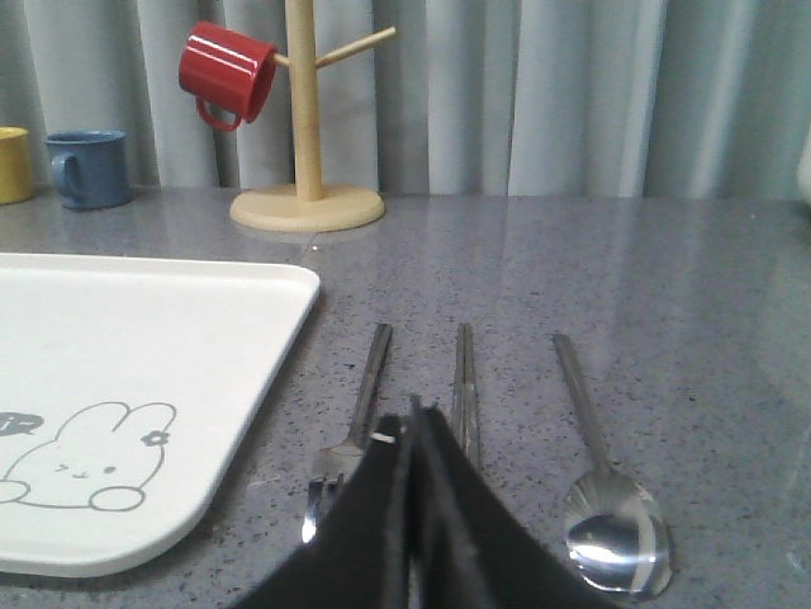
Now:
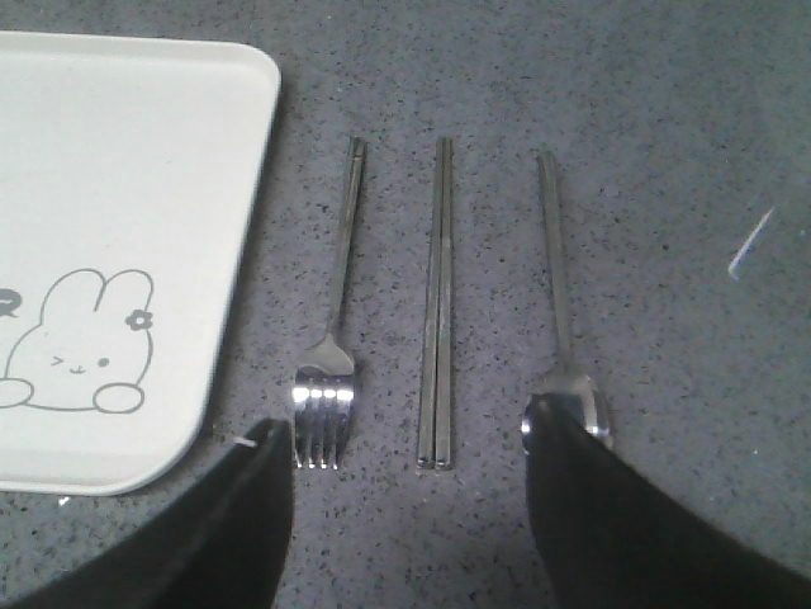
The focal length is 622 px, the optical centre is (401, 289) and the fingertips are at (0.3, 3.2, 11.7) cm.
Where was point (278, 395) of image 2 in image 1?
[288, 504]
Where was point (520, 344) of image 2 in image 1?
[553, 468]
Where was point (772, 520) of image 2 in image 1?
out of view
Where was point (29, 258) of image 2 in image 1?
[62, 394]
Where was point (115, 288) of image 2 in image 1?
[138, 415]
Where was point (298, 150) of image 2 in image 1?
[330, 331]
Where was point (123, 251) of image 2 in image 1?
[152, 391]
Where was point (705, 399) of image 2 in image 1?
[771, 518]
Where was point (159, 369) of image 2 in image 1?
[166, 476]
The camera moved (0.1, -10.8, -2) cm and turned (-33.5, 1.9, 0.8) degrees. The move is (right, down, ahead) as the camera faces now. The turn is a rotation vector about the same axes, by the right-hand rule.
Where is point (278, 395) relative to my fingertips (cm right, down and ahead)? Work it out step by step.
Match in image 1: (288, 504)
Lens distortion: small
Without the rotation = (288, 504) rotated by (33.5, -1.9, -0.8) degrees = (269, 131)
Disparity in y = 131 − 395 = -264 px
Pixels from centre = 131 − 289 = -158 px
Depth = (focal length × move down − pixels from centre × move ahead) / disparity = (622 × (-10.8) − (-158) × (-2)) / (-264) = (-6717.6 − 316) / (-264) = -7033.6 / (-264) = 26.6 cm
Right of the camera = (x − centre x) × depth / focal length = (278 − 401) × 26.6 / 622 = -5.3 cm
Down from the camera = (y − centre y) × depth / focal length = (395 − 289) × 26.6 / 622 = 4.5 cm
Offset = (right, down, depth) − fingertips = (-5.3, 4.5, 26.6) − (0.3, 3.2, 11.7) = (-5.6, 1.3, 14.9) cm
Between the fingers? no
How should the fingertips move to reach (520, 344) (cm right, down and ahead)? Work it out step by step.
Match in image 1: (553, 468)
Lens distortion: small
Without the rotation = (553, 468) rotated by (33.5, -1.9, -0.8) degrees = (532, 92)
Disparity in y = 92 − 344 = -252 px
Pixels from centre = 92 − 289 = -197 px
Depth = (focal length × move down − pixels from centre × move ahead) / disparity = (622 × (-10.8) − (-197) × (-2)) / (-252) = (-6717.6 − 394) / (-252) = -7111.6 / (-252) = 28.2 cm
Right of the camera = (x − centre x) × depth / focal length = (520 − 401) × 28.2 / 622 = 5.4 cm
Down from the camera = (y − centre y) × depth / focal length = (344 − 289) × 28.2 / 622 = 2.5 cm
Offset = (right, down, depth) − fingertips = (5.4, 2.5, 28.2) − (0.3, 3.2, 11.7) = (5.1, -0.7, 16.5) cm
Between the fingers? no
